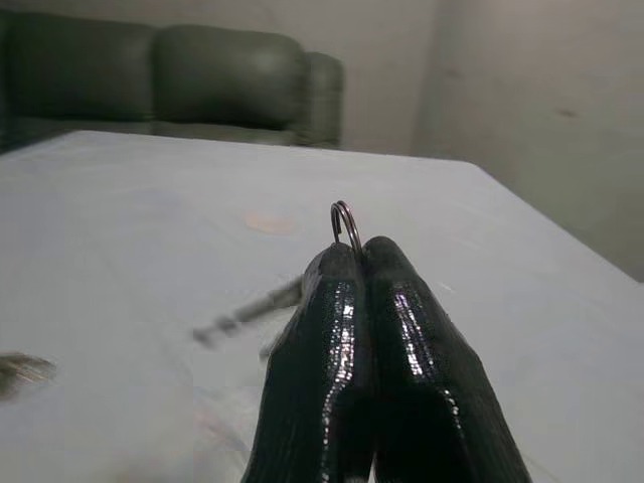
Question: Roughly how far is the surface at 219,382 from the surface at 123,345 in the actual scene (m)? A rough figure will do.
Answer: roughly 0.07 m

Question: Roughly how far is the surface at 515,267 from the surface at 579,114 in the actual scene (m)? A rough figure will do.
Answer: roughly 0.62 m

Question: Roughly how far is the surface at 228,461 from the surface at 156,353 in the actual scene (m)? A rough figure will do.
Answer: roughly 0.09 m

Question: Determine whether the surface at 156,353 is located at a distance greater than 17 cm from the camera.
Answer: yes

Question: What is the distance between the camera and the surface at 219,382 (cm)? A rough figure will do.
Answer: roughly 22 cm

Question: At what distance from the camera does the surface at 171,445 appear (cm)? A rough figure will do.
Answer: roughly 19 cm

